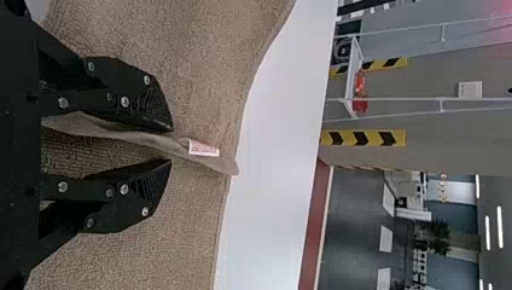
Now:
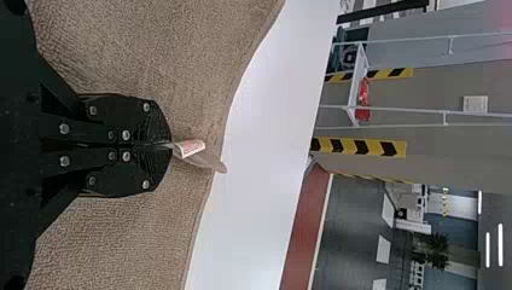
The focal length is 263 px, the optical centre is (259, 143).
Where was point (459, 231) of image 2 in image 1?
[459, 216]
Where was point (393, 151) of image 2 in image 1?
[392, 140]
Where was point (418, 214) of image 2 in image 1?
[418, 202]
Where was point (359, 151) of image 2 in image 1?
[358, 142]
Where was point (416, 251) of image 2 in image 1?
[418, 239]
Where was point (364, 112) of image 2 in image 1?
[361, 104]
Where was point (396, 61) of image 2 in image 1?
[390, 51]
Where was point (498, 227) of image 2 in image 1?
[496, 210]
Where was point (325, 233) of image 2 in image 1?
[329, 226]
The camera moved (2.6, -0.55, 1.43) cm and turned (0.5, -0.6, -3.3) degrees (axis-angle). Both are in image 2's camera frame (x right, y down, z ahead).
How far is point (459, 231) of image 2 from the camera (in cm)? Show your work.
Same point in image 1: (459, 216)
Lens distortion: small
Corrected for the turn = (459, 216) rotated by (-0.5, 0.6, 3.3) degrees = (459, 231)
Parallax in x = 459 - 459 = 0 px, too small to triangulate
Depth ≈ 1105.0 cm
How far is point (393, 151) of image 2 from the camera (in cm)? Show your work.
Same point in image 1: (392, 140)
Lens distortion: small
Corrected for the turn = (392, 140) rotated by (-0.5, 0.6, 3.3) degrees = (395, 150)
Parallax in x = 395 - 393 = 2 px, too small to triangulate
Depth ≈ 184.8 cm
